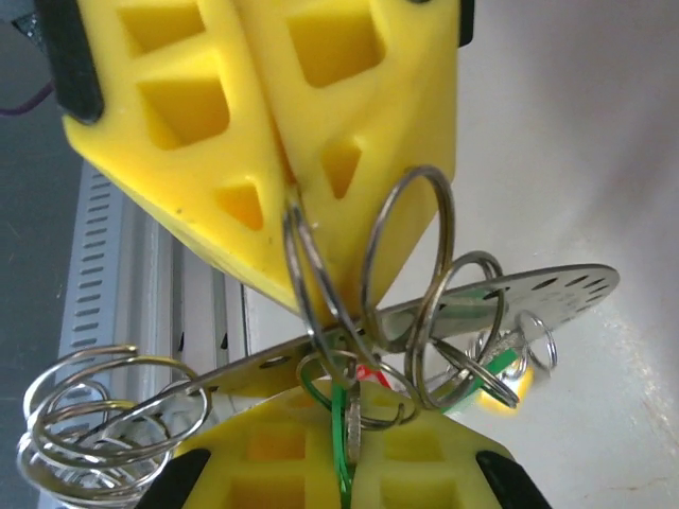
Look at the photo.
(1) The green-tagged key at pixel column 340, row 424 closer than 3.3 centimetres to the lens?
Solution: no
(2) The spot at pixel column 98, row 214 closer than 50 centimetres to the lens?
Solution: yes
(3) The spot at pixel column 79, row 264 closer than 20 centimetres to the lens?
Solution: no
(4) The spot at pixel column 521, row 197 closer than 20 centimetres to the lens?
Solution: no
